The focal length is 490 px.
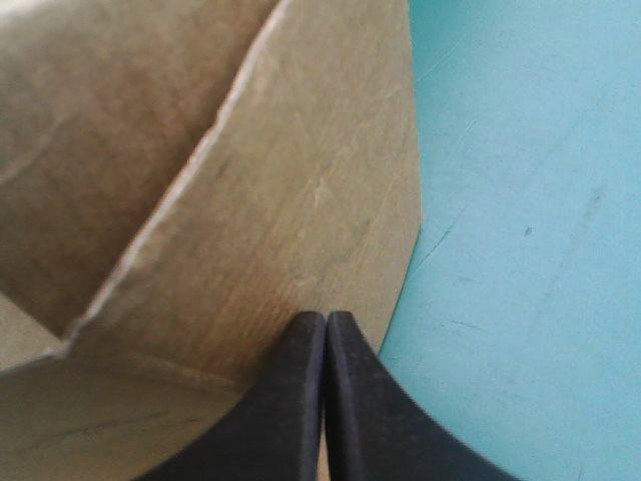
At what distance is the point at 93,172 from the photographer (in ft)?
0.21

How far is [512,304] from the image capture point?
0.23 meters

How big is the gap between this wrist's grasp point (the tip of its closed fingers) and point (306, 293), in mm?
14

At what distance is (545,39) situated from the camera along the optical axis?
286 millimetres

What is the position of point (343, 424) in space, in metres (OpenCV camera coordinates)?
(0.004, 0.031, 0.075)

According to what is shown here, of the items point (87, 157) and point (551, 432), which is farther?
point (551, 432)

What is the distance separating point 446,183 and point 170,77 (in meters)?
0.21

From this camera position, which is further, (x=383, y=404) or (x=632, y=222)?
(x=632, y=222)

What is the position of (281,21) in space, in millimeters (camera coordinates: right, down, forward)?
(-6, -32, 81)

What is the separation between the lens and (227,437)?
6.9 centimetres

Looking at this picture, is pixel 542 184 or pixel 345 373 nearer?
pixel 345 373

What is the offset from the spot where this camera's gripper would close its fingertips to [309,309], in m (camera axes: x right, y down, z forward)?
(-0.004, -0.008, 0.006)

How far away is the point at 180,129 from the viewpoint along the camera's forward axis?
0.07m

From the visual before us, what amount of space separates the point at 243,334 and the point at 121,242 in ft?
0.12

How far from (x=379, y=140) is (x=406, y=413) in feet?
0.27

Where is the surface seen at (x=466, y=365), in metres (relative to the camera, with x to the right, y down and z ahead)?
(0.065, 0.066, 0.222)

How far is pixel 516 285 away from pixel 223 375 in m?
0.17

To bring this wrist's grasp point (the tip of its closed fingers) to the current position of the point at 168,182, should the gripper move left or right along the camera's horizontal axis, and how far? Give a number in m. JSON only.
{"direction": "left", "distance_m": 0.024}

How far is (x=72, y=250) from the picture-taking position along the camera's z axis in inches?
2.55

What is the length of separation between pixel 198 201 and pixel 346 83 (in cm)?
5.0

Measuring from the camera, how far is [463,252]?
0.24 m

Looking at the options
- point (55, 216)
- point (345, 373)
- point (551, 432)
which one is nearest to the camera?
point (55, 216)

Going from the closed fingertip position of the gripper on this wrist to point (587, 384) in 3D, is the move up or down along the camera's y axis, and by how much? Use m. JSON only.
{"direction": "down", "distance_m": 0.038}

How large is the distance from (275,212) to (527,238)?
0.590 feet

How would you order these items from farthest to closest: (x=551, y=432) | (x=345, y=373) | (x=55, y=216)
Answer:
1. (x=551, y=432)
2. (x=345, y=373)
3. (x=55, y=216)

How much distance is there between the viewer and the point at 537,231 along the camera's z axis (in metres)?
0.24

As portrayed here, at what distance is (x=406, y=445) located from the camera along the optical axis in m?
0.07
